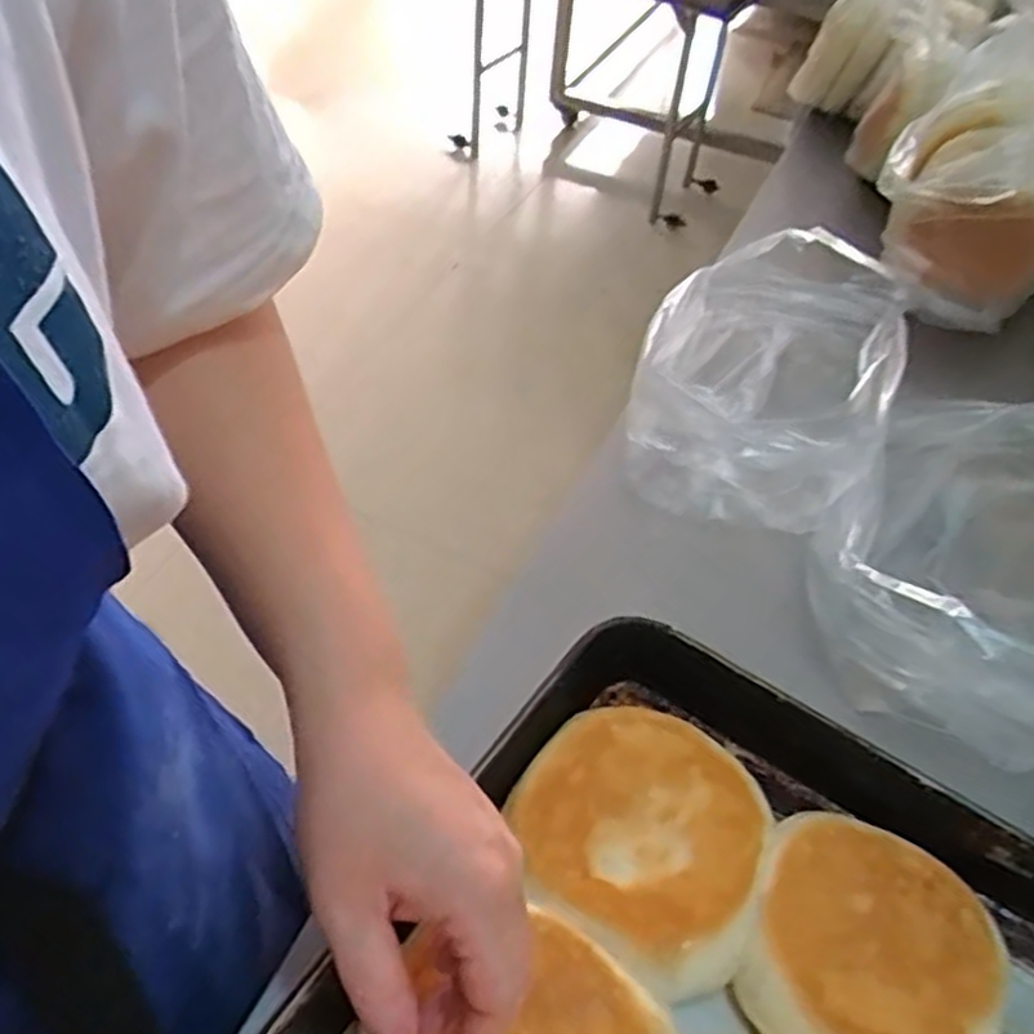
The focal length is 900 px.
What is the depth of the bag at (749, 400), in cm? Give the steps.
Endpoints: (783, 229), (785, 532)
Actual span ≈ 23.1 cm
Span in the image = √((785 - 783)² + (532 - 229)²) = 303 px
Distance = focal length × actual span / span in the image = 900 × 23.1 / 303 = 68.6 cm
